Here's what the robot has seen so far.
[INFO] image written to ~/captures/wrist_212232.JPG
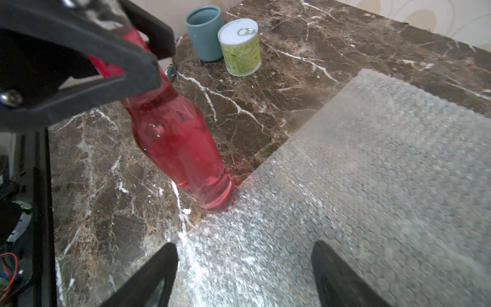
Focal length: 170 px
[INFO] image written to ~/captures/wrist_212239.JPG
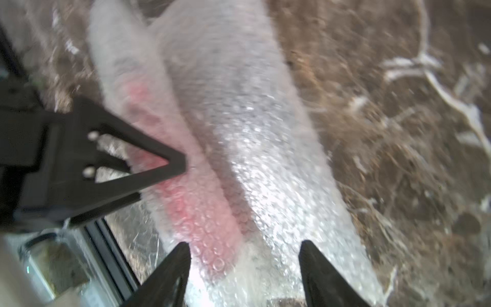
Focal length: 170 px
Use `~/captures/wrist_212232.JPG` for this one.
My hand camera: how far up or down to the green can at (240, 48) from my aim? 10.5 cm up
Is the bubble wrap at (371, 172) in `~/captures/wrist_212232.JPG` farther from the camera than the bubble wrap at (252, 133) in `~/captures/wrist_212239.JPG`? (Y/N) Y
